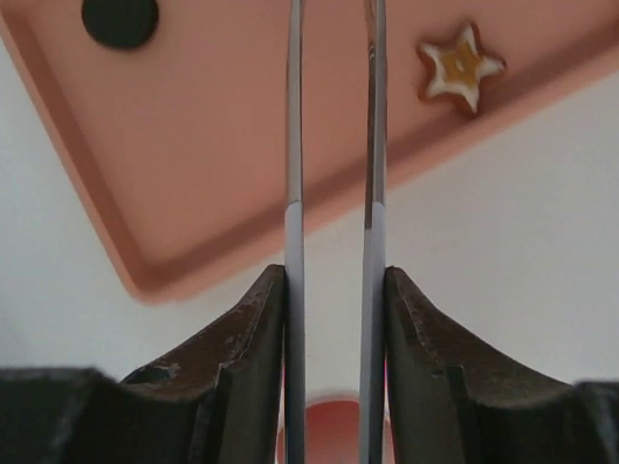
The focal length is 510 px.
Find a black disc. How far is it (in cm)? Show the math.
Location: (119, 12)
Endpoints: (83, 0), (157, 25)
Span in pixels = √((157 - 83)² + (25 - 0)²) = 78 px
Real span ≈ 4.9 cm
Distance from the camera = focal length × real span / span in pixels = 510 × 4.9 / 78 = 32.0 cm
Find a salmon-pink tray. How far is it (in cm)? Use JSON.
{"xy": [228, 138], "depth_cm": 31.8}
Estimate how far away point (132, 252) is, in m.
0.323
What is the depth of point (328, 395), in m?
0.342
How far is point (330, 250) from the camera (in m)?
0.333
